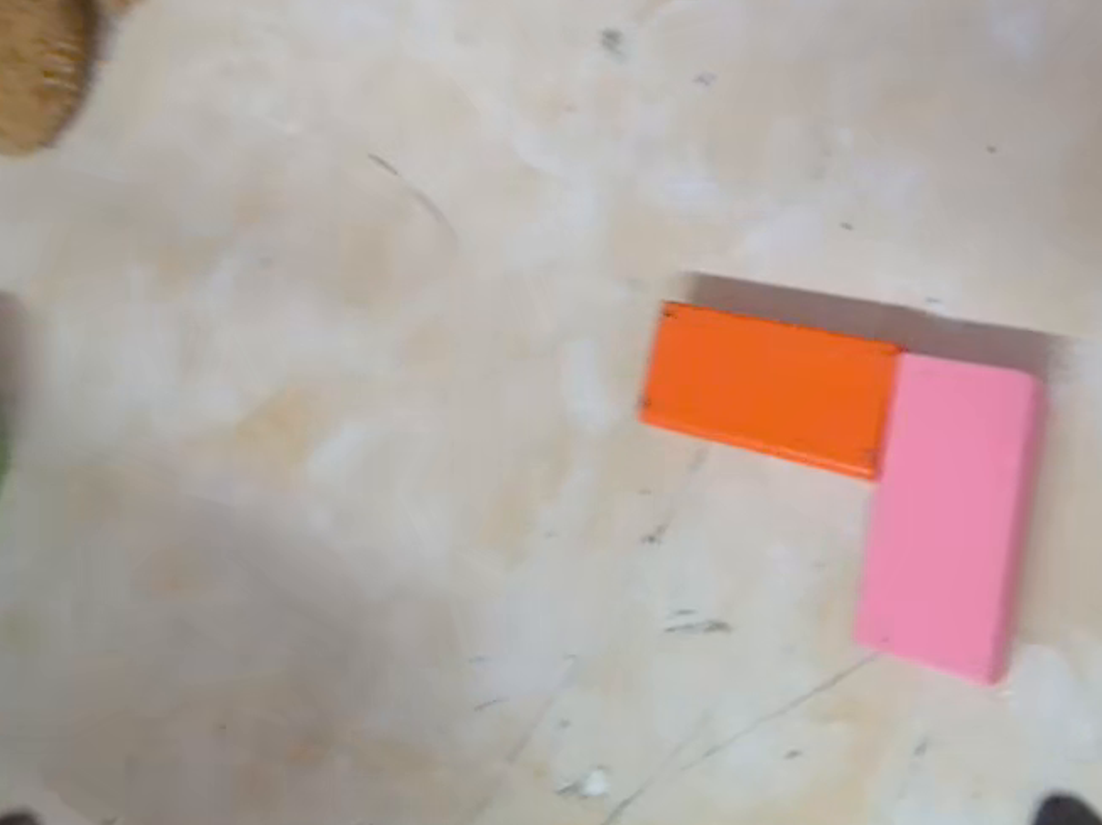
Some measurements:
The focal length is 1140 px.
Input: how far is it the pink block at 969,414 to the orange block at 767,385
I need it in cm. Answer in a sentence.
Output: My estimate is 4.5 centimetres.
